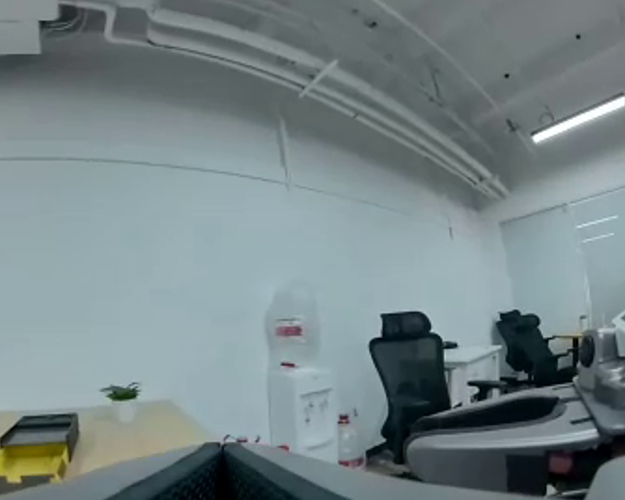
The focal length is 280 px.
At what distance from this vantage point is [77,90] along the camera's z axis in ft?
4.299

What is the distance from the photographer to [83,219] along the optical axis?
1.145 m

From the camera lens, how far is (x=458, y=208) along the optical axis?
412.3 centimetres

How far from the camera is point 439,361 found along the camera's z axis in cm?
171.7

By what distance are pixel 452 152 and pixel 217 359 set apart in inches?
126.94

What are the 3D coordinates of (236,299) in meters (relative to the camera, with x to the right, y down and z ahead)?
(-0.433, 0.282, 1.579)

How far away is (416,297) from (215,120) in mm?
2333

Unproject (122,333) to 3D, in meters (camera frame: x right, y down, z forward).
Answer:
(-0.911, 0.389, 1.115)

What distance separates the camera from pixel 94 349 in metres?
1.001

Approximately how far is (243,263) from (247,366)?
619mm

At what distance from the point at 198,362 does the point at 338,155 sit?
2.097 metres

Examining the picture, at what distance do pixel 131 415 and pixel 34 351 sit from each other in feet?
2.046

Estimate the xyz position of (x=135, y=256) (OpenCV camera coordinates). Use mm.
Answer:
(-903, 5, 1273)

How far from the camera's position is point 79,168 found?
3.942 feet

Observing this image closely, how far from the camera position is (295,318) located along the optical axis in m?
1.537

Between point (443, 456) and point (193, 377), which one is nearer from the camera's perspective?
point (443, 456)

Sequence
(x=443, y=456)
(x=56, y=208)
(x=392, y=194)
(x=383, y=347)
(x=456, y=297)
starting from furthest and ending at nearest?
(x=456, y=297)
(x=392, y=194)
(x=383, y=347)
(x=56, y=208)
(x=443, y=456)

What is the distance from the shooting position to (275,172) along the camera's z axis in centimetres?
206.9

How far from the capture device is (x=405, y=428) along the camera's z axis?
124.1 centimetres

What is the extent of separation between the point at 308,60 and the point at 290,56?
132 millimetres

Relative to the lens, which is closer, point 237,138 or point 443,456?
point 443,456

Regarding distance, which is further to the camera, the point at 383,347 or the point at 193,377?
the point at 383,347

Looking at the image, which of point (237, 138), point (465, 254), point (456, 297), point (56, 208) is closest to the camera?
point (56, 208)
